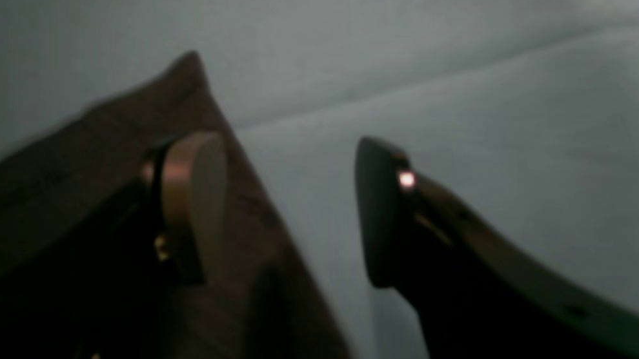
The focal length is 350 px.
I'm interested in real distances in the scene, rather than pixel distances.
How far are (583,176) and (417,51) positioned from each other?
99mm

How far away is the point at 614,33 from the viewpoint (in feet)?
0.62

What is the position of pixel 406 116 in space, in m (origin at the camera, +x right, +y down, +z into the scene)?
(0.044, -0.032, 0.187)

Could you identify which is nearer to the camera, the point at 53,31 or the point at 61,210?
the point at 61,210

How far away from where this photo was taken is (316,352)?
0.16 m

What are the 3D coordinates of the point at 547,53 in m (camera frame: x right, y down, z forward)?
(0.115, -0.064, 0.190)

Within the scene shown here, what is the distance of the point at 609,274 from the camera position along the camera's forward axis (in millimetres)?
159

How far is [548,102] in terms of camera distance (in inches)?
7.21

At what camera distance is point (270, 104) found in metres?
0.19

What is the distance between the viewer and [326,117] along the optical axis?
190 mm

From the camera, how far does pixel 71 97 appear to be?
205mm

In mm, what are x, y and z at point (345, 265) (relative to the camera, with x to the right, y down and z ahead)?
(12, 41, 170)

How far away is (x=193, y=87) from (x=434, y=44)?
13.6cm

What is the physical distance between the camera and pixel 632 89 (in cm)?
18.1

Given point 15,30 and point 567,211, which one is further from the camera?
point 15,30

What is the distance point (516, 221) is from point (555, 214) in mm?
17

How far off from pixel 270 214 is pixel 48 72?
0.577 feet

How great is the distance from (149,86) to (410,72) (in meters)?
0.15

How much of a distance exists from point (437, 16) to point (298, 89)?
0.09 metres

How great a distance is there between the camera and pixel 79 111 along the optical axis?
0.663 ft
